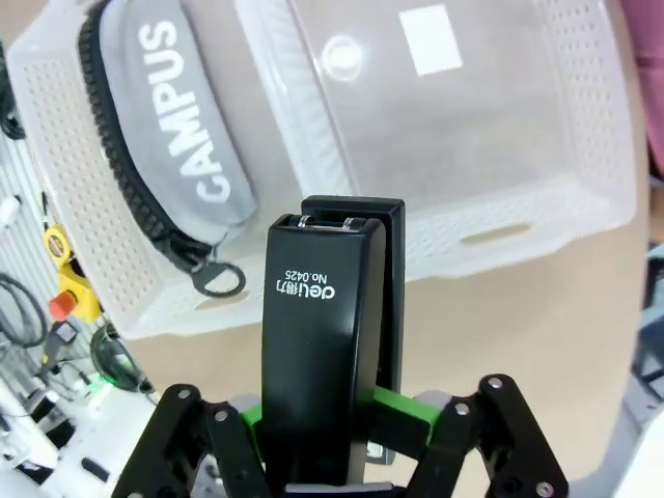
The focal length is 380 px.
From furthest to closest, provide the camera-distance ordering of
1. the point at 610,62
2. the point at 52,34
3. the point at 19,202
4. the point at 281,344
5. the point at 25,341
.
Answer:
the point at 25,341, the point at 19,202, the point at 52,34, the point at 610,62, the point at 281,344

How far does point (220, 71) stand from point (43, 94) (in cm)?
16.8

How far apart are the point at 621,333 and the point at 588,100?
10.43 inches

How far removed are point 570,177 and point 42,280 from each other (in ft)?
2.688

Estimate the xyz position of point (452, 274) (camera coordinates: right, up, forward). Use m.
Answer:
(0.077, -0.012, 0.233)

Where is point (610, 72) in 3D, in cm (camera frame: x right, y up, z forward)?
(17.5, 11.6, 17.0)

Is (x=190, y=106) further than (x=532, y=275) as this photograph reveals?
No

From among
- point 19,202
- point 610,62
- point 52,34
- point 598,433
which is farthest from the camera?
point 19,202

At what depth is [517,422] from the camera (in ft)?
0.288

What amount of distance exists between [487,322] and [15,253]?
0.807 m

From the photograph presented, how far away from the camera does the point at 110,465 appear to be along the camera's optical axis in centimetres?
49.7

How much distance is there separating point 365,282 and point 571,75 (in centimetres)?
24.8

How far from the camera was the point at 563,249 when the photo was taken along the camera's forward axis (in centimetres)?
29.2

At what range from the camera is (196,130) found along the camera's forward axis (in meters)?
0.259

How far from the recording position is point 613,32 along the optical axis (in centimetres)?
20.5

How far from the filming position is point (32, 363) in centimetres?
68.7

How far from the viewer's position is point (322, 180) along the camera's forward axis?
228 mm

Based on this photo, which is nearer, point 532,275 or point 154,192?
point 154,192

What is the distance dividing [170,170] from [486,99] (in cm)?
23.3

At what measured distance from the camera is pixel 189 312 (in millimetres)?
291

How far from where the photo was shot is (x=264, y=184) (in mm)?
301

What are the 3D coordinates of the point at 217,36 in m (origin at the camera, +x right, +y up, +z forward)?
(-0.091, 0.172, 0.251)

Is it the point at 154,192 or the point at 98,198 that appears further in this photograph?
the point at 98,198
